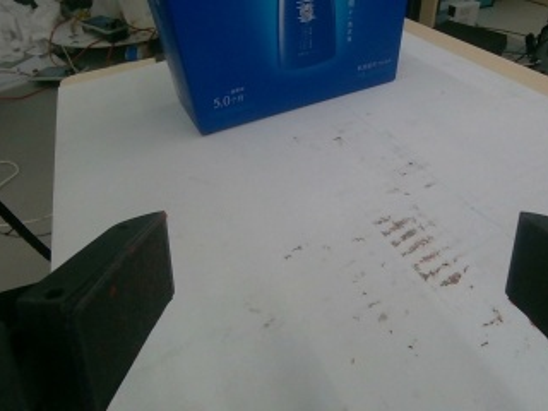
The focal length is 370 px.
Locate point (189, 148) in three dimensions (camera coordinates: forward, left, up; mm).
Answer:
(284, 63, 43)

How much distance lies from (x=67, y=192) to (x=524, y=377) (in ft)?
0.92

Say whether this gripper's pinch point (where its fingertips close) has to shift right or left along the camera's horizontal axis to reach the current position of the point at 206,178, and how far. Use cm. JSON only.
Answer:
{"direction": "left", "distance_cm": 6.3}

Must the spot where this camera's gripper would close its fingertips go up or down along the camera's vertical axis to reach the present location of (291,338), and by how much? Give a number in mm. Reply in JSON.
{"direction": "down", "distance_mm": 51}

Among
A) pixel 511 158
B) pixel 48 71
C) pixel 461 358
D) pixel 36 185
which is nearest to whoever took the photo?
pixel 461 358

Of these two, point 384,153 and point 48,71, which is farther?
point 48,71

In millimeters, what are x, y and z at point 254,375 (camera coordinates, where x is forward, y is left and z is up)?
(151, 8, -69)

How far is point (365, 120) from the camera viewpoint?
273 mm

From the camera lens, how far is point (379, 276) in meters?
0.17

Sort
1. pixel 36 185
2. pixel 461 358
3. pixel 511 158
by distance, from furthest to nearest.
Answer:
1. pixel 36 185
2. pixel 511 158
3. pixel 461 358

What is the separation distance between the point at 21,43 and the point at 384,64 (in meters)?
3.42

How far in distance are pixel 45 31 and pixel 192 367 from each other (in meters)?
3.61

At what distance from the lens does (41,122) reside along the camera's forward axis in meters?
2.12

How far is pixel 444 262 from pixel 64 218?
22.7 centimetres

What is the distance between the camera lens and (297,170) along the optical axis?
24.2 cm

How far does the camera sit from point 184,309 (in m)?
0.18

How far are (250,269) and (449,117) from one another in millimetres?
187

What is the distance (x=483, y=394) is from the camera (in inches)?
5.14

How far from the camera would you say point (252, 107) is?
0.933ft

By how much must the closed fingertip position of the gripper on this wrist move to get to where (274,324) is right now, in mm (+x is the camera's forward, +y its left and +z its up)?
(55, 17, -46)

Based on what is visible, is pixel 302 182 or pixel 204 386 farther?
pixel 302 182

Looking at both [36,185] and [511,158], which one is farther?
[36,185]

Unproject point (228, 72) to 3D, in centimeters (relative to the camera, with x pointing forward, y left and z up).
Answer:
(26.0, 3.1, 9.2)

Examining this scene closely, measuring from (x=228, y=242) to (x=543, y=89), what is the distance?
0.933 ft

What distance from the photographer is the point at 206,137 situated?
29.1 cm

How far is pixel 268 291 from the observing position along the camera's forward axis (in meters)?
0.18

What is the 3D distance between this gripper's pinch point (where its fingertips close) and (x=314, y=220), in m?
0.10
